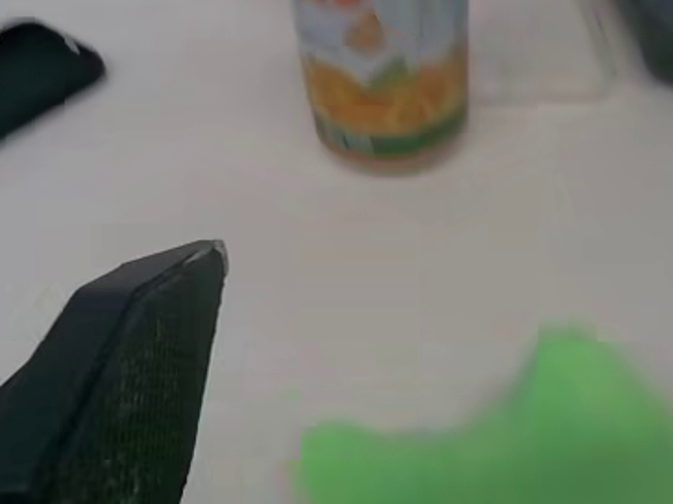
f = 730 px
By my estimate, the point at 326,440 is 20 centimeters from the camera.
The distance between the lens and the point at 420,65 is 25 centimeters.
The point at 596,41 sits deeper in the scene than the point at 409,423, by 12 centimeters.
The nearer to the camera, of the point at 481,379 and the point at 322,124, is the point at 481,379.
In this image, the depth of the point at 367,495 is roughly 19 centimeters.
The point at 409,423 and the point at 367,495 sit about 2 centimeters from each other.
From the point at 326,440 to the point at 596,41 it is 22 centimeters.
